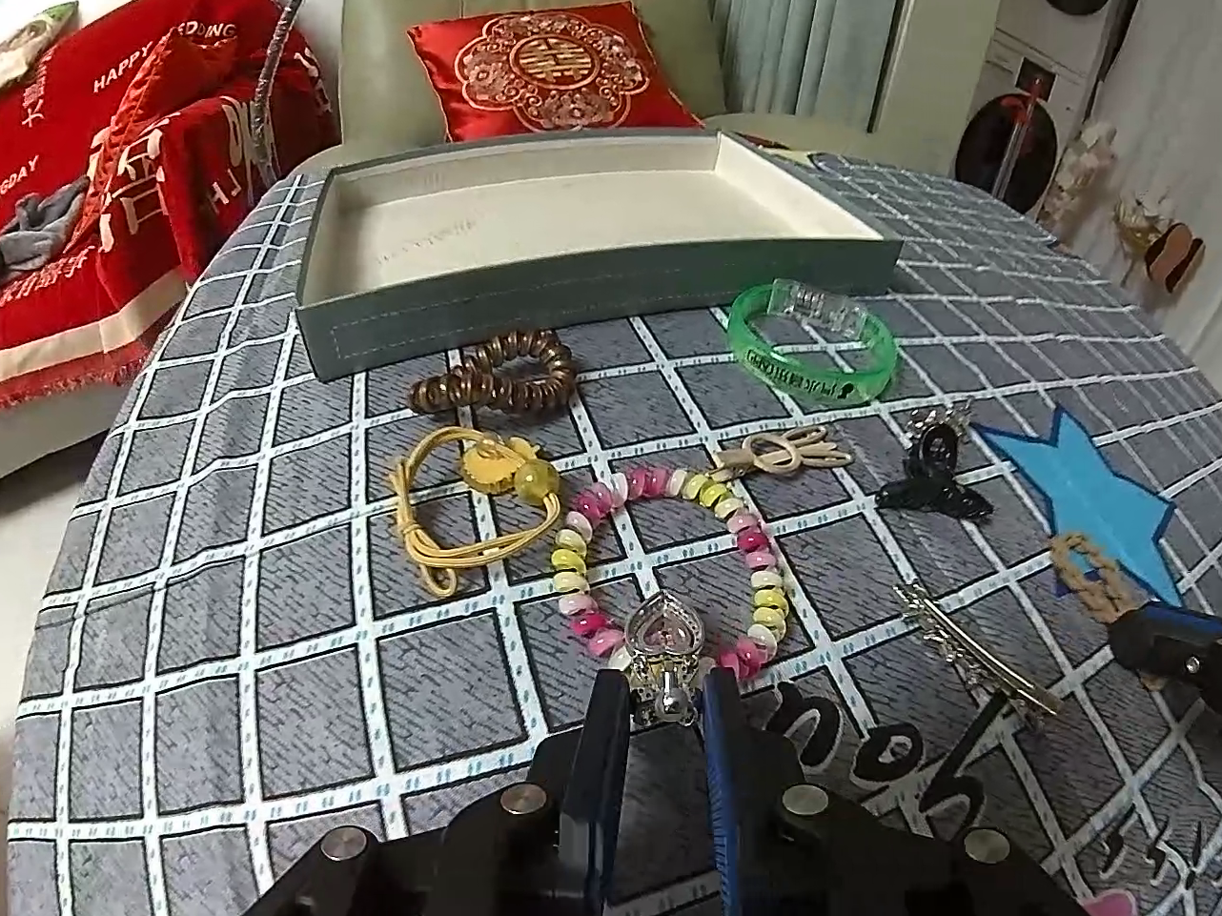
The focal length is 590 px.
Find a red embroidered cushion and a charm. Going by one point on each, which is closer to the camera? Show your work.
Red embroidered cushion: at (578, 66), depth ~ 70.2 cm
Charm: at (662, 634), depth ~ 14.7 cm
Comparison: 14.7 < 70.2
Closer: charm
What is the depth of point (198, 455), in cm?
17.3
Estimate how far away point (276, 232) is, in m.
0.293
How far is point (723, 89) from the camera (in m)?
0.996
